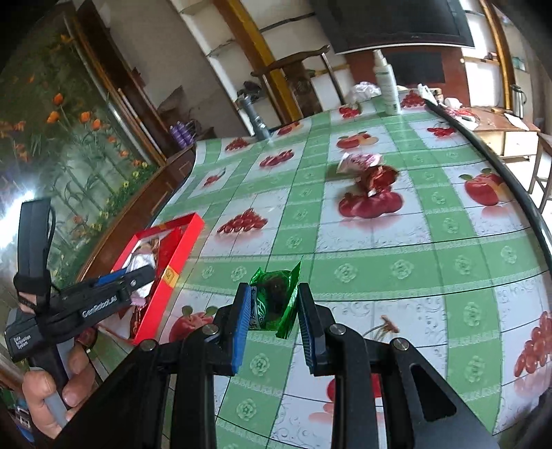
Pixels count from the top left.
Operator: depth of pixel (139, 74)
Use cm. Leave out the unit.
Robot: 129.0
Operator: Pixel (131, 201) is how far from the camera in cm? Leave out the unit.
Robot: 111.1
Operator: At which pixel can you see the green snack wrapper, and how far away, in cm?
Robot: (274, 301), 11.2 centimetres
